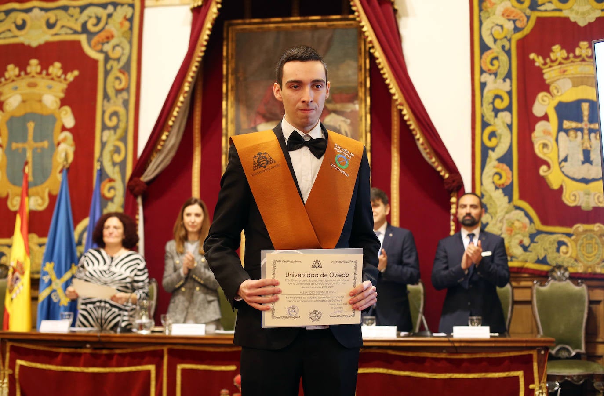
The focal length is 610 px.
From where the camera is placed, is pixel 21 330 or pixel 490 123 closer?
pixel 21 330

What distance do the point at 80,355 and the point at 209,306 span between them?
0.91 metres

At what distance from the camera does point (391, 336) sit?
351 cm

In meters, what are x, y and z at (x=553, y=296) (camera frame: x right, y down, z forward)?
(1.92, 0.76, 4.63)

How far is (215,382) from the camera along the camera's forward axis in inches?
140

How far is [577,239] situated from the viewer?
16.3ft

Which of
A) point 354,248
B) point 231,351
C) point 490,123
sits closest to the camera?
point 354,248

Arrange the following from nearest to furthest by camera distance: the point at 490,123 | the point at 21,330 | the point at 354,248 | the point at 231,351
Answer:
the point at 354,248 < the point at 231,351 < the point at 21,330 < the point at 490,123

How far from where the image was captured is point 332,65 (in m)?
5.46

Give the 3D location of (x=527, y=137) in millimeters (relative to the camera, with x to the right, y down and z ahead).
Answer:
(1915, -515, 5148)

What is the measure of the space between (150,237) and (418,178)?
2.49 metres

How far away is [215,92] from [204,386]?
299 cm

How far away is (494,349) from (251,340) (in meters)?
2.19

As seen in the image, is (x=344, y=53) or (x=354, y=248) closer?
(x=354, y=248)

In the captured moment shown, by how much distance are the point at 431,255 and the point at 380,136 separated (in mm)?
1141

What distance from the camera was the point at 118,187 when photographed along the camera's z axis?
5605mm

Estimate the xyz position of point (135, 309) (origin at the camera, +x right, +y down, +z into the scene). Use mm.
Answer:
(-1069, 715, 3900)

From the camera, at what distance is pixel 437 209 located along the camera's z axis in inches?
207

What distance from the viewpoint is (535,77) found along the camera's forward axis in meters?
5.21

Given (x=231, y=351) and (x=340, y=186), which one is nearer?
(x=340, y=186)

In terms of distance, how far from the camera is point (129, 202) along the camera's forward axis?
5500 millimetres

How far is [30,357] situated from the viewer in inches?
148

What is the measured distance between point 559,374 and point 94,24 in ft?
16.6
